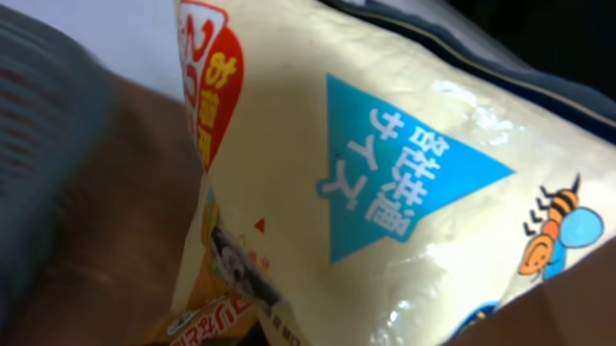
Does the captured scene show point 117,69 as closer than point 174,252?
No

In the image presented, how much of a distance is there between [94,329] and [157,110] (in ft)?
1.236

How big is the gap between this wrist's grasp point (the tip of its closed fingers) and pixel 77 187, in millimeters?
481

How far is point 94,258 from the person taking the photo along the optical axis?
409 millimetres

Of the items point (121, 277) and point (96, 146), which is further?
point (96, 146)

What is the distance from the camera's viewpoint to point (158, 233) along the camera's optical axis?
46.8 cm

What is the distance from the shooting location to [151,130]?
55.8 cm

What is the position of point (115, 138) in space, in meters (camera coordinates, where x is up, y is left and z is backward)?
(0.057, 0.321, -0.513)

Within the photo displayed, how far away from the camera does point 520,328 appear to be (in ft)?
2.643

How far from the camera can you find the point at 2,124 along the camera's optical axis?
43.4 cm

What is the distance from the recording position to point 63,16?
489 millimetres

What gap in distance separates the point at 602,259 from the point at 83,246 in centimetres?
119.2

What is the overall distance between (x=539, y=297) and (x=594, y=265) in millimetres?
172

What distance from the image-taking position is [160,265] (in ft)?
1.459

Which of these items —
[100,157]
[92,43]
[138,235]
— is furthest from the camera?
[92,43]

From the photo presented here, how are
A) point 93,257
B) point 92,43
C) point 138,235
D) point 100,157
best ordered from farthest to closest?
point 92,43 > point 100,157 > point 138,235 > point 93,257

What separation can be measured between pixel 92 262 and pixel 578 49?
32.97 inches

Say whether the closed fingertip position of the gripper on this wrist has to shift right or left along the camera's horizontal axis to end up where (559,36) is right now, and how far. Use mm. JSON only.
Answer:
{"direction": "right", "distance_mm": 429}

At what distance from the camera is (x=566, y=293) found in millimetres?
891

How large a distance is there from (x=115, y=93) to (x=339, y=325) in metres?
0.636

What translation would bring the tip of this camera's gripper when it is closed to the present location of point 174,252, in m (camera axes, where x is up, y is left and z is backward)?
(-0.084, 0.202, -0.371)

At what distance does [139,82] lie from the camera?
57.3 cm

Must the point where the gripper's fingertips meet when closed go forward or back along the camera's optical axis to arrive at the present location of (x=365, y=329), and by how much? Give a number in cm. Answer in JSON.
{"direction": "back", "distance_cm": 3.6}

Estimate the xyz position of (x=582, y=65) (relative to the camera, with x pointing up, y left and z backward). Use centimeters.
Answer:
(19.6, -49.5, -56.2)

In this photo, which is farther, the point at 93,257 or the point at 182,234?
the point at 182,234

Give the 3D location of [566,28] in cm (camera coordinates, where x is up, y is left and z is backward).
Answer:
(24.5, -43.2, -52.2)

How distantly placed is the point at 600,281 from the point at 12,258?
4.056ft
